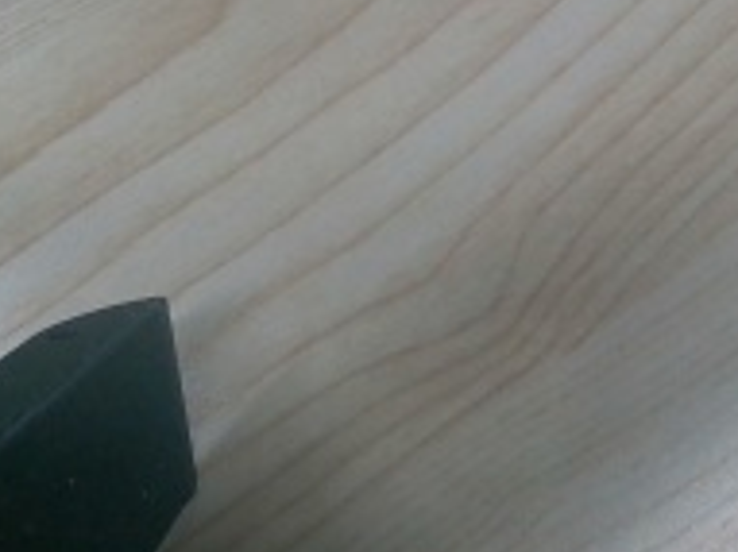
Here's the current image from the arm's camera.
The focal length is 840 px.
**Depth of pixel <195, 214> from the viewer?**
Approximately 14.8 centimeters.

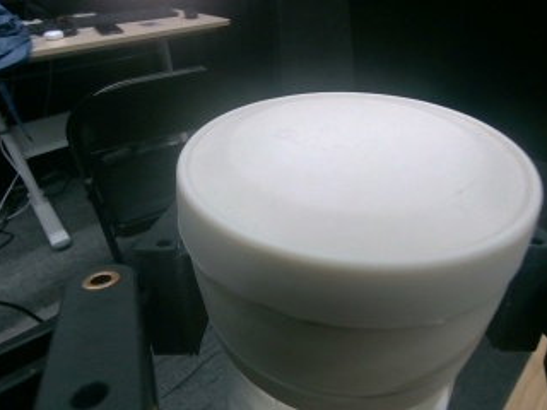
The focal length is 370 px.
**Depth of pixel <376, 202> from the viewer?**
Approximately 6.0 centimeters.

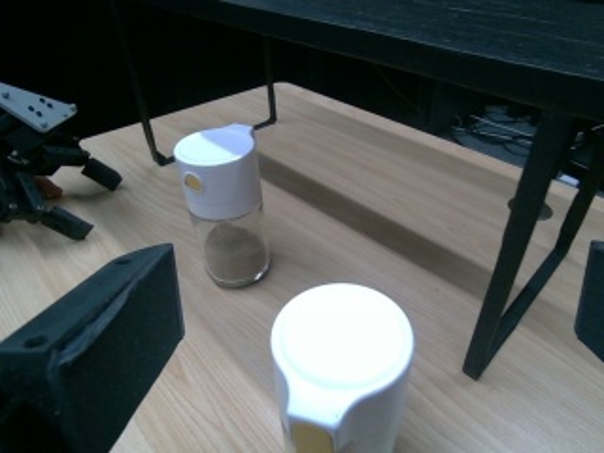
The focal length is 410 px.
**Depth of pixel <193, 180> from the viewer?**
Approximately 29.9 centimeters.

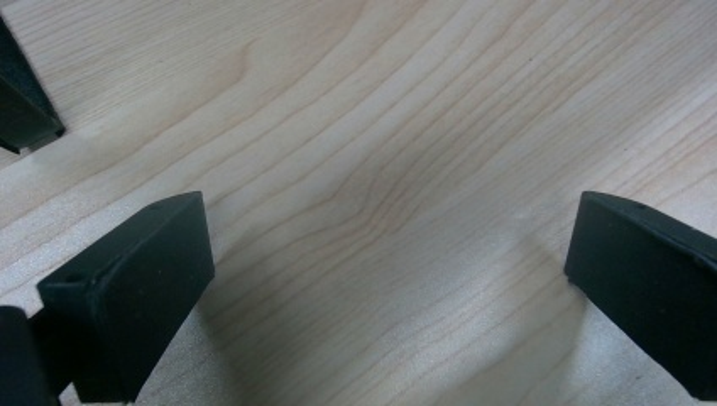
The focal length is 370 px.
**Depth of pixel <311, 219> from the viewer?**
Approximately 13.3 centimeters.

